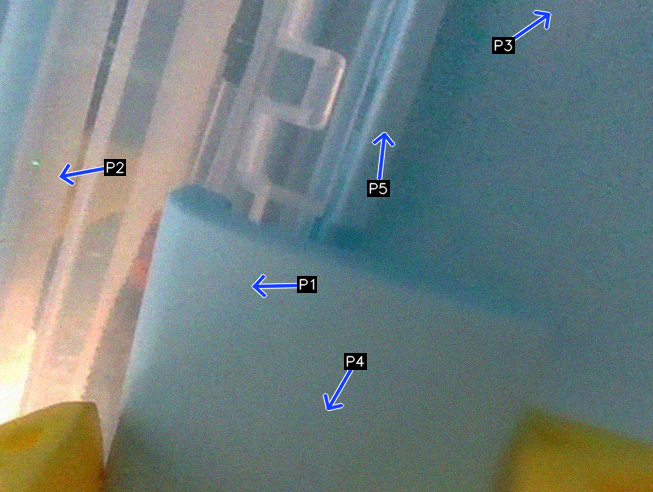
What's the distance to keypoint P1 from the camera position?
7.8 centimetres
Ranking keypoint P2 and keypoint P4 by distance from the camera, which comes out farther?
Keypoint P2
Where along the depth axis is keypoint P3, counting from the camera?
9.3 centimetres
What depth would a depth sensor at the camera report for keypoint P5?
9.3 centimetres
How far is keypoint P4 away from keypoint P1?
1.6 centimetres
